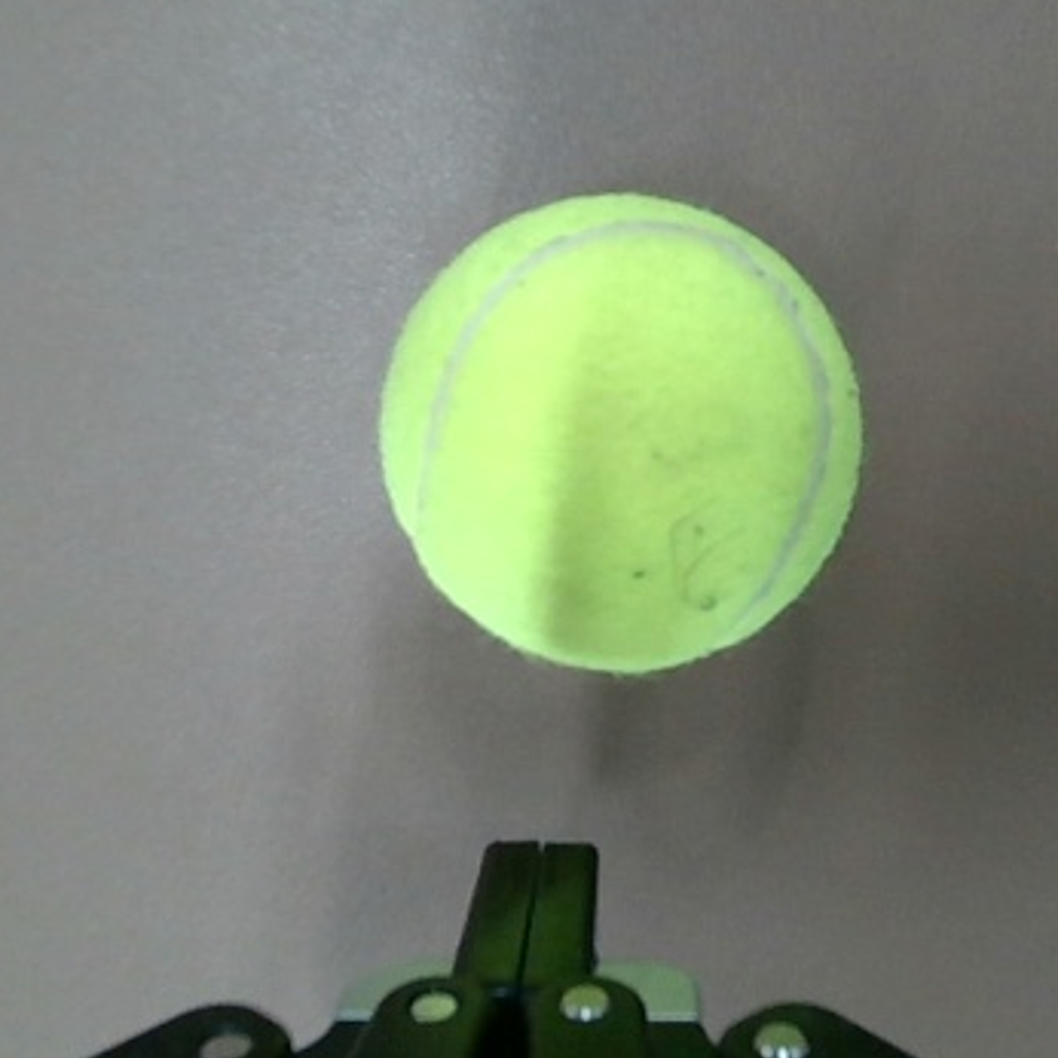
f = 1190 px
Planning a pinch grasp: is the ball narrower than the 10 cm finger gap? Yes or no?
Yes.
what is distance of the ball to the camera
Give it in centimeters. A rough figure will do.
It's roughly 15 cm from the lens.
